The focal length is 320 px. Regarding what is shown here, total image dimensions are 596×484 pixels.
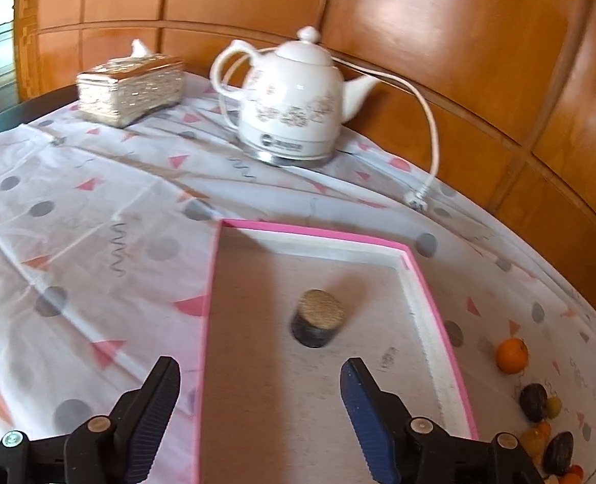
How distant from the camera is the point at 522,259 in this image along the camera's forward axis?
16.75 inches

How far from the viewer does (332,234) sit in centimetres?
29.2

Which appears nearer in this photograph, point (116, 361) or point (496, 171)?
point (116, 361)

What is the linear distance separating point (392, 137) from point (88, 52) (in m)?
0.877

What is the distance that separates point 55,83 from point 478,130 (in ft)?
4.172

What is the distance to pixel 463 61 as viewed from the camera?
377mm

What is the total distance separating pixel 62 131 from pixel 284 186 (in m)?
0.391

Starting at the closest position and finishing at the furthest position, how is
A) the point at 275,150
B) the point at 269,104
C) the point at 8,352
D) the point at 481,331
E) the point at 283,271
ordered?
the point at 8,352, the point at 283,271, the point at 481,331, the point at 269,104, the point at 275,150

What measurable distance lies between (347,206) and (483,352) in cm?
22.0

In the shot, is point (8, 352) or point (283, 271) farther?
point (283, 271)

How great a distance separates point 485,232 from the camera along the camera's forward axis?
446mm

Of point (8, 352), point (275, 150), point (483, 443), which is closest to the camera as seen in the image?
point (483, 443)

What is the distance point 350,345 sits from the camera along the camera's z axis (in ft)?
0.763

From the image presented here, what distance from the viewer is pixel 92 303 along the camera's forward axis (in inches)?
7.78

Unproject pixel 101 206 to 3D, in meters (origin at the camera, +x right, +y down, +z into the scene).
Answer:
(-0.203, -0.043, 0.282)

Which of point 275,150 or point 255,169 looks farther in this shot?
point 275,150

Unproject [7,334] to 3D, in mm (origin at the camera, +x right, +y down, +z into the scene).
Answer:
(-216, 63, 151)

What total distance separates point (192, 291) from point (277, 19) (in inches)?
19.83

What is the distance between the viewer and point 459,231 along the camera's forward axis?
0.430m

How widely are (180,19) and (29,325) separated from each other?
0.660 m

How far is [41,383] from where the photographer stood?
14.0cm

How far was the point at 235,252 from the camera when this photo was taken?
10.68 inches

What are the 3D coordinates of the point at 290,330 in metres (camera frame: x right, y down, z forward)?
(-0.005, 0.066, 0.228)
